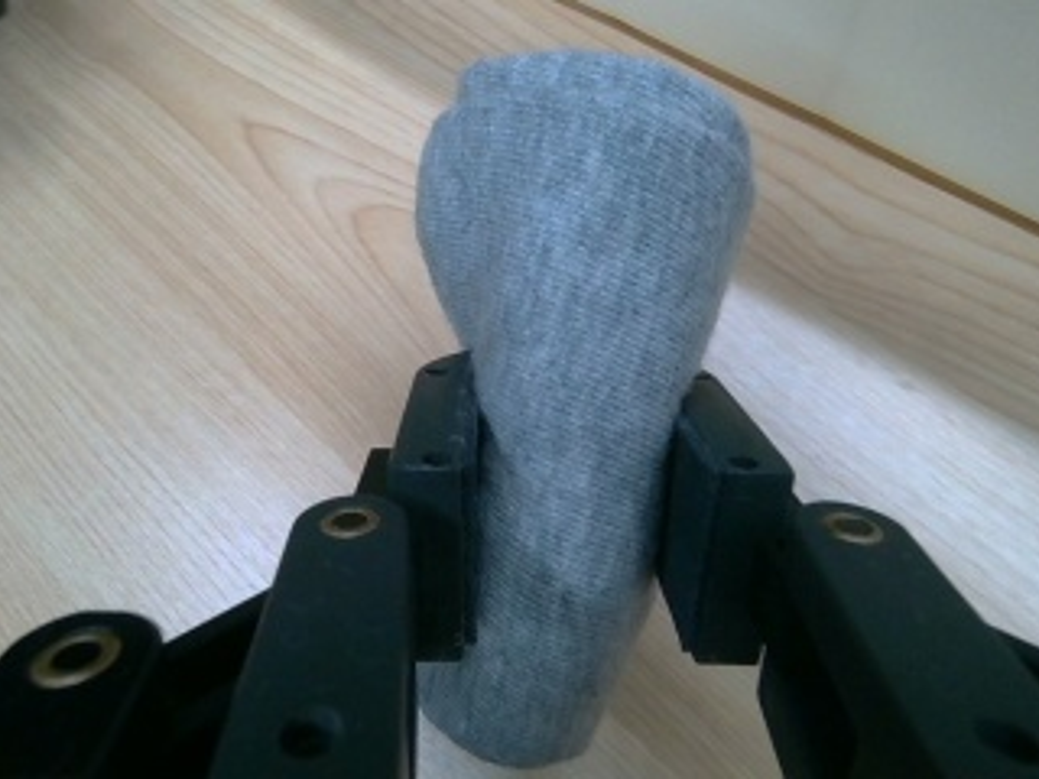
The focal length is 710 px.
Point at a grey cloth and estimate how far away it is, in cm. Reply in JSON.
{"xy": [586, 176], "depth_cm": 8.0}
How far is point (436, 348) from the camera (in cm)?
15.8
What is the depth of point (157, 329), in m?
0.173
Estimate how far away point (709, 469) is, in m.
0.077
